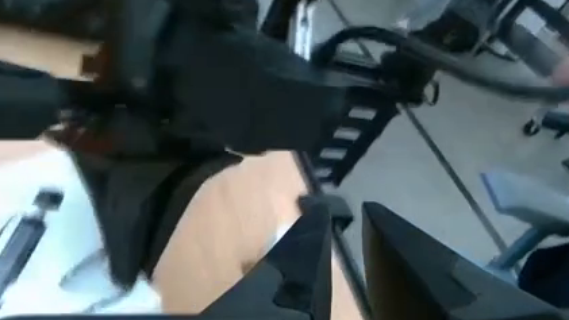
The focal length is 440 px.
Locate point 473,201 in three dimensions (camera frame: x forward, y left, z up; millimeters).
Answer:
(2151, -943, -208)

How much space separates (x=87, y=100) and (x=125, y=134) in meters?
0.019

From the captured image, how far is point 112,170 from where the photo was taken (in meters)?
0.198

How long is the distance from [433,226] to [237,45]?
6.085 ft

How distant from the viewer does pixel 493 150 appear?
8.744ft

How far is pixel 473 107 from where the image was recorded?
300.7cm

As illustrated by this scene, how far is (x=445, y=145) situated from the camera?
2.428m

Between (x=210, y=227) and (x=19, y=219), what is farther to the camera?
(x=210, y=227)

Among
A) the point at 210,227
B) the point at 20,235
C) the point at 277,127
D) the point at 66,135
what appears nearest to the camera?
the point at 277,127

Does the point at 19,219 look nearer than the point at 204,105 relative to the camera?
No

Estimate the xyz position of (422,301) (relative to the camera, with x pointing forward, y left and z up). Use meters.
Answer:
(0.066, -0.021, -0.021)

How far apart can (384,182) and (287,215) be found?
161.6 cm

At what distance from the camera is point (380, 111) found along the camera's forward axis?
25.07 inches

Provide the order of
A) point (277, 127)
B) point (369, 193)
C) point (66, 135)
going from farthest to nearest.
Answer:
point (369, 193) → point (66, 135) → point (277, 127)

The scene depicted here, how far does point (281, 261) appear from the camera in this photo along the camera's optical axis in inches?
2.94

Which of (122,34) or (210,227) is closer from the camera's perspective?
(122,34)

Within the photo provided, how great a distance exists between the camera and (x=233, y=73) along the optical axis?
6.28 inches

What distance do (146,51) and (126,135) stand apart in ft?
0.115

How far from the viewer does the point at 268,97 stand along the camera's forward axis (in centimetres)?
15.3

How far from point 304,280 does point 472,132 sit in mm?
2893

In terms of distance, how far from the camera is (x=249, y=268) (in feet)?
1.091

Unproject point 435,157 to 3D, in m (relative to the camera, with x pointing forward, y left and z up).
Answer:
(2.297, -0.805, 0.015)

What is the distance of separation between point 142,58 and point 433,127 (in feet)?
8.252
